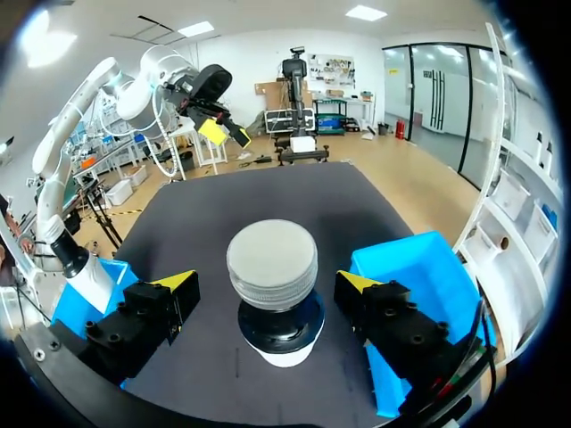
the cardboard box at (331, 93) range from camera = 137.8 inches.
